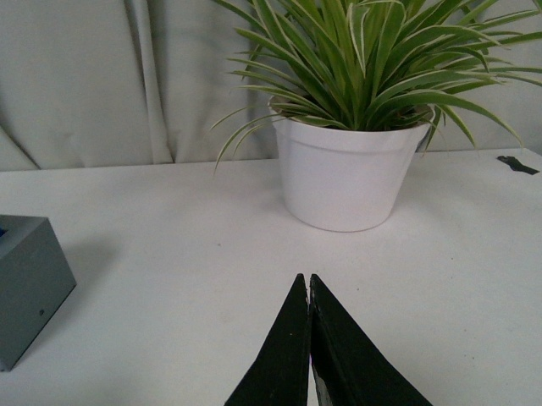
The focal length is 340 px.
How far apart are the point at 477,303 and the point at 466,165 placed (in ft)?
1.054

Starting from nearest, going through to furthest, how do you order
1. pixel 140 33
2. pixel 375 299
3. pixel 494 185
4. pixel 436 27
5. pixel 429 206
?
pixel 436 27 < pixel 375 299 < pixel 140 33 < pixel 429 206 < pixel 494 185

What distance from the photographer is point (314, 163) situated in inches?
13.64

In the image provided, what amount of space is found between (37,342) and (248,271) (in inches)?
7.43

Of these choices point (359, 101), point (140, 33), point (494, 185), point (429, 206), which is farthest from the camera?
point (494, 185)

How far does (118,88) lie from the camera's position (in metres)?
0.454

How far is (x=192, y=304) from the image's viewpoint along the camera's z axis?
309 mm

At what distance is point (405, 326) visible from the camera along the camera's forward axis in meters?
0.286

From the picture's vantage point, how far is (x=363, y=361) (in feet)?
0.214

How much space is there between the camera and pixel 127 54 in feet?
1.390

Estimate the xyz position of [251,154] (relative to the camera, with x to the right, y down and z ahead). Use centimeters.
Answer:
(-3.2, -8.8, 56.3)

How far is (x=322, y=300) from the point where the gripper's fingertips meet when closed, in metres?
0.017

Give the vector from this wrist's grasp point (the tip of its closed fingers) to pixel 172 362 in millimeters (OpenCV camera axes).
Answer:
(-84, 98, 158)

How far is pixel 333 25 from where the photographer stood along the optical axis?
30.8cm

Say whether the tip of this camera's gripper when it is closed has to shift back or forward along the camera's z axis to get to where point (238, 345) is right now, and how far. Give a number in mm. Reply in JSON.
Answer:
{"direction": "forward", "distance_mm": 171}

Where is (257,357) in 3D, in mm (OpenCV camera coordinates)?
(-3, 30, 66)

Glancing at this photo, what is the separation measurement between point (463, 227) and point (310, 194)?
0.641 feet

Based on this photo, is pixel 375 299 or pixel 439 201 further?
pixel 439 201

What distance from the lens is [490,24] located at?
0.304 meters

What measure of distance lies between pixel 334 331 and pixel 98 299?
304mm

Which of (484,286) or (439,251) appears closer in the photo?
(484,286)

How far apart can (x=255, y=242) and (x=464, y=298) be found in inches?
8.50

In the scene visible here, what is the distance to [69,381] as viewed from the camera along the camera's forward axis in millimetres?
246

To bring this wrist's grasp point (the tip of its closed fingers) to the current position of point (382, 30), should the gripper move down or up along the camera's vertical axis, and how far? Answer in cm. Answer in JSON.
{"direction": "up", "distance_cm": 15.8}

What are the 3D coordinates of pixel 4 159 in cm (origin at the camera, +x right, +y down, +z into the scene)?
(-41.7, -7.5, 52.2)

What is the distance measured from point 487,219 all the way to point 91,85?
546 millimetres
